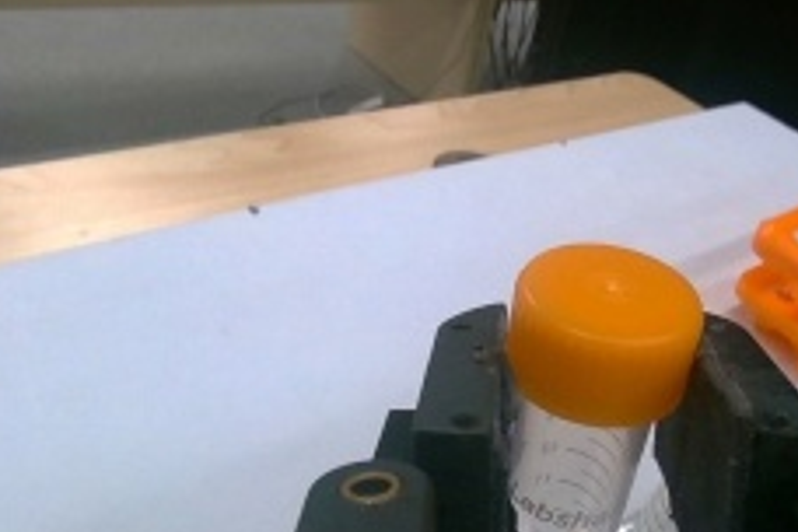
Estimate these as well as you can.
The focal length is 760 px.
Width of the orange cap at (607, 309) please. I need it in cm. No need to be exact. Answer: approx. 2 centimeters
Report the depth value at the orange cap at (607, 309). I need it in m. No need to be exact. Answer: approx. 0.10 meters
